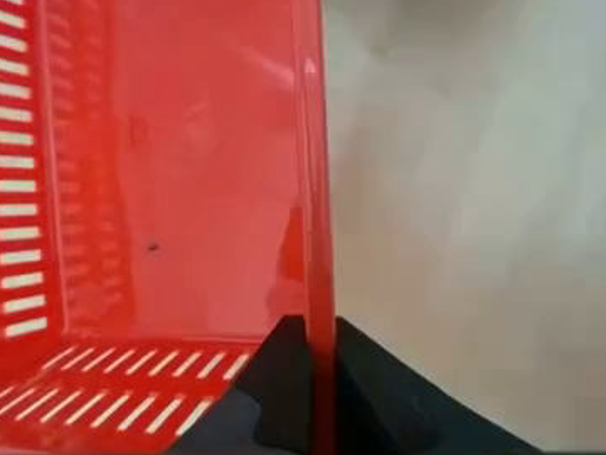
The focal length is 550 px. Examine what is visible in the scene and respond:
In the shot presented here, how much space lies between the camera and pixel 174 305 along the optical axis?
0.553ft

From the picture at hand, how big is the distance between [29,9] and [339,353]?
0.494ft

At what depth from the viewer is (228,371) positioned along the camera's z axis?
5.83 inches

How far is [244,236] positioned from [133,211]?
0.037m

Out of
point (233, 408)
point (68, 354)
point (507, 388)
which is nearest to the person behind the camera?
point (233, 408)

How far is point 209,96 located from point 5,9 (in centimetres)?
6.5

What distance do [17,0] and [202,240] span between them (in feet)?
0.303

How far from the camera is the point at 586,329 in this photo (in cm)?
19.1

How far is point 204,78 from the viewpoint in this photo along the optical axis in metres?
0.168

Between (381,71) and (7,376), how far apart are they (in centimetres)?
16.3

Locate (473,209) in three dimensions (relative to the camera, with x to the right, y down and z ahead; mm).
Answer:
(61, -6, 201)

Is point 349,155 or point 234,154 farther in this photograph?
point 349,155

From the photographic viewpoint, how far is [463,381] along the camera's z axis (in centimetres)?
19.6

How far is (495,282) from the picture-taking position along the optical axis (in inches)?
7.78

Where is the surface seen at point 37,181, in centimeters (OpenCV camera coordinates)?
(-8.2, -1.4, 16.4)

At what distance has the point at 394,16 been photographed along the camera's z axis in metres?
0.212

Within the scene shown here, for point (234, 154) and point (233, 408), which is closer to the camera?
point (233, 408)

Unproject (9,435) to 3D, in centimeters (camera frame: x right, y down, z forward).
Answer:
(-6.7, 4.7, 11.7)

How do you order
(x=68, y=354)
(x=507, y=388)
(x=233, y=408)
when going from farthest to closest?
(x=507, y=388)
(x=68, y=354)
(x=233, y=408)

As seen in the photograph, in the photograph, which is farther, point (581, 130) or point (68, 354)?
point (581, 130)

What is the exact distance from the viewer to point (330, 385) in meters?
0.086

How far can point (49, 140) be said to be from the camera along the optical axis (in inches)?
6.65

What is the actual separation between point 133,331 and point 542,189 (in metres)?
0.148
